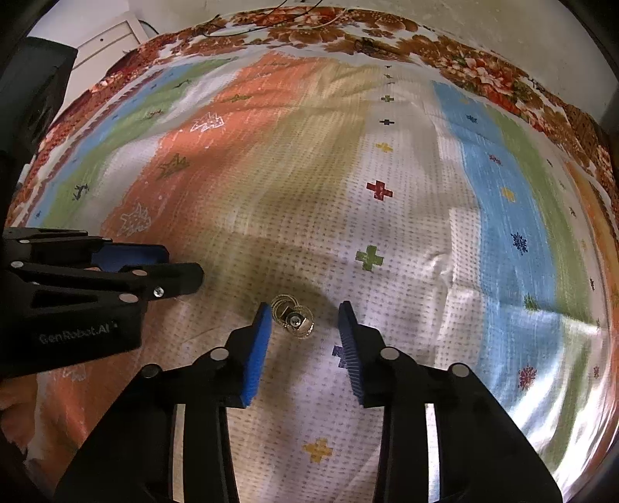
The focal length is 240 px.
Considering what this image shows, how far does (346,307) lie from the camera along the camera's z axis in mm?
114

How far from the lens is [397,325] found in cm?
12.4

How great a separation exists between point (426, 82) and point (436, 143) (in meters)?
0.219

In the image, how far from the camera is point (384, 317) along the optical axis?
126 millimetres

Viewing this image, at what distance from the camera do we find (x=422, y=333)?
121 mm

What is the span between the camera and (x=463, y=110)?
264mm

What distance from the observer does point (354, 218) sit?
15.5 centimetres

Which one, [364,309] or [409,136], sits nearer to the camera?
[364,309]

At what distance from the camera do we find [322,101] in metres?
0.245

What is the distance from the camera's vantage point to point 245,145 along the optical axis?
20.1cm

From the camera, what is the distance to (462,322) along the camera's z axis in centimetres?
12.2

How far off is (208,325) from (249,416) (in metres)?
0.058

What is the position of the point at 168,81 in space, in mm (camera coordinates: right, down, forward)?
(-287, -354, 328)

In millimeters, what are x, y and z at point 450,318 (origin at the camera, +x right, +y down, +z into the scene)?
(87, 40, 124)

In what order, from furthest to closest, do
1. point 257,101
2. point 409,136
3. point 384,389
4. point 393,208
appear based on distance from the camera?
1. point 257,101
2. point 409,136
3. point 393,208
4. point 384,389

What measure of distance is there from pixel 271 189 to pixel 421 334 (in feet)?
0.463

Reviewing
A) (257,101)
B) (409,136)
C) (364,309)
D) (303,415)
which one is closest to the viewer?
(303,415)

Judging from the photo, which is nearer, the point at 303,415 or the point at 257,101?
the point at 303,415

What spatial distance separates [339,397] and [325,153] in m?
0.182

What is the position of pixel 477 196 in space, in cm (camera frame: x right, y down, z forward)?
(14.8, -5.0, 16.6)

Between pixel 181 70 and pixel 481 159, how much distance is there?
0.582 m

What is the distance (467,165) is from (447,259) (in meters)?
0.123
